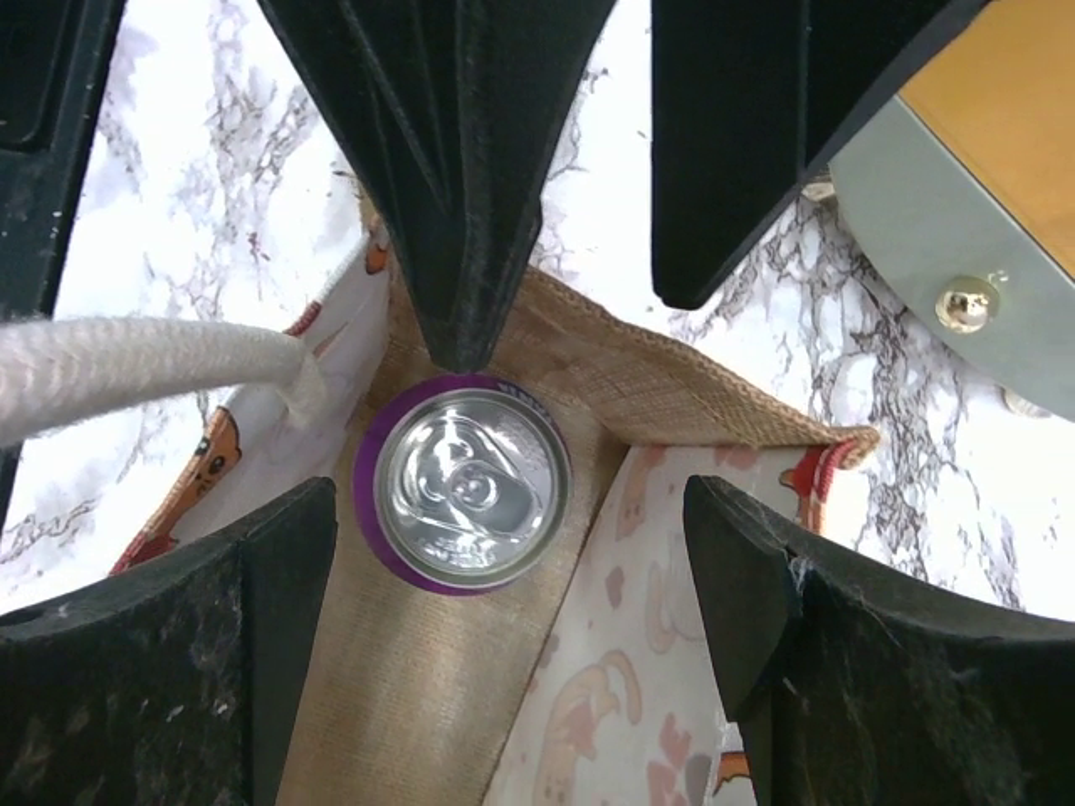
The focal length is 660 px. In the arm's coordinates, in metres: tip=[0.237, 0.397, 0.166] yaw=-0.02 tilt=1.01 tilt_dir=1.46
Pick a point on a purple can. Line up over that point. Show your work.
Purple can: pixel (461, 479)
Going straight down, the gripper lands at: (496, 487)
Gap right in the image ≈ -0.009 m
Gap up in the image ≈ 0.003 m
Image right, in the arm's axes = (cos(yaw), sin(yaw)) = (cos(-0.02), sin(-0.02)) = (1.000, -0.020)
Image up, in the arm's axes = (-sin(yaw), cos(yaw)) = (0.020, 1.000)
Move = gap right * image right + gap up * image up = -0.009 * (1.000, -0.020) + 0.003 * (0.020, 1.000) = (-0.009, 0.003) m
Goal = tip + move = (0.237, 0.397) + (-0.009, 0.003) = (0.228, 0.400) m
Distance to move = sqrt((-0.009)^2 + 0.003^2) = 0.009 m
Lined up to begin with (within 0.02 m)? 0.009 < 0.02, so yes
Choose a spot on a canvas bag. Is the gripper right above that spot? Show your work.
Canvas bag: pixel (420, 675)
Going straight down, the gripper lands at: (496, 487)
Gap right in the image ≈ -0.021 m
Gap up in the image ≈ -0.079 m
Image right, in the arm's axes = (cos(yaw), sin(yaw)) = (cos(-0.02), sin(-0.02)) = (1.000, -0.020)
Image up, in the arm's axes = (-sin(yaw), cos(yaw)) = (0.020, 1.000)
Move = gap right * image right + gap up * image up = -0.021 * (1.000, -0.020) + (-0.079) * (0.020, 1.000) = (-0.023, -0.079) m
Goal = tip + move = (0.237, 0.397) + (-0.023, -0.079) = (0.214, 0.318) m
Distance to move = sqrt((-0.023)^2 + (-0.079)^2) = 0.082 m
Lined up (within 0.02 m)? 0.082 >= 0.02, so no
